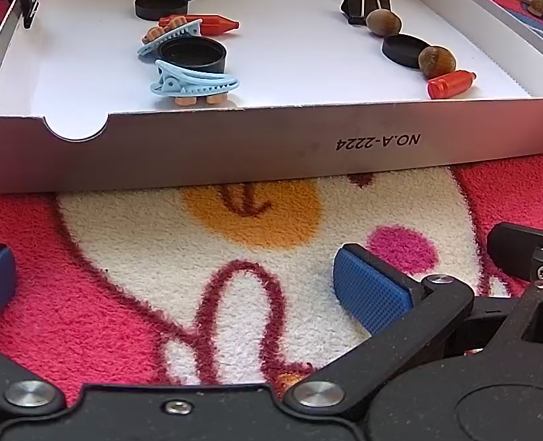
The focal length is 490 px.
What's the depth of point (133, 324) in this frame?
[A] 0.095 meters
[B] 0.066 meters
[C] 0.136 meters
[C]
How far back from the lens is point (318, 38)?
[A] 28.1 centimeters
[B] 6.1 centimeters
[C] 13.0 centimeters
[A]
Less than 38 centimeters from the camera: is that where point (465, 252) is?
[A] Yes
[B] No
[A]
